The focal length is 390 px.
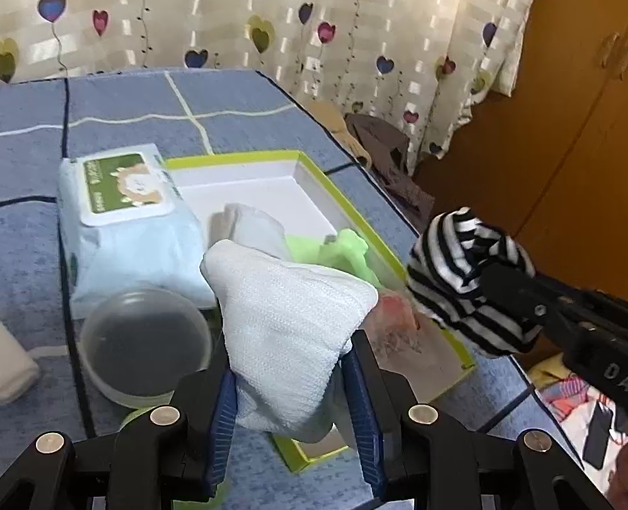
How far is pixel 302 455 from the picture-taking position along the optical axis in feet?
0.622

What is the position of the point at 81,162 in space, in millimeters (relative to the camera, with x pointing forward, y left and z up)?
(256, 179, 71)

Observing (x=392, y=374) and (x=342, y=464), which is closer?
(x=392, y=374)

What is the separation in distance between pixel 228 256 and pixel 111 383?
10.2 centimetres

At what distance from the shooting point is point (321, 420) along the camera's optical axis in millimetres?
108

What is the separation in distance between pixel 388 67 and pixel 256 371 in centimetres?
95.6

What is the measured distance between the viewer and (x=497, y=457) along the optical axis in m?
0.069

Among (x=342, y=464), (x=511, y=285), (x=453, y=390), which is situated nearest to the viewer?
(x=511, y=285)

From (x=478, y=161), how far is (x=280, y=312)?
1052 mm

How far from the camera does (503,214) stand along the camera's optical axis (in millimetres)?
976

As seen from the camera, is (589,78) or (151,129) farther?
(589,78)

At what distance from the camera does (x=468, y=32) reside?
2.547 feet

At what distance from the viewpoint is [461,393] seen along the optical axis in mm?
284

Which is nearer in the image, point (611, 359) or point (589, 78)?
point (611, 359)

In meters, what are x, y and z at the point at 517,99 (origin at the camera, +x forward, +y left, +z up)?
(0.860, -0.541, 0.401)

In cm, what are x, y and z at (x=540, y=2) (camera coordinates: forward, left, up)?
(70.6, -59.1, 63.1)

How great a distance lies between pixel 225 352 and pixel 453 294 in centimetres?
13.4

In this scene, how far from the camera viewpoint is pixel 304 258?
0.323 m

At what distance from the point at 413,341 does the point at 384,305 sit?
0.037 meters

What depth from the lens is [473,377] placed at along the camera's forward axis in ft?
0.974

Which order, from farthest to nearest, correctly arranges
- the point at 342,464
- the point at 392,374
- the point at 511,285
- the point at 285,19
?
the point at 285,19, the point at 342,464, the point at 511,285, the point at 392,374

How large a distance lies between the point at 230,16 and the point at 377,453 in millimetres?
732

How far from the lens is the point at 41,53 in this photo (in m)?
0.425
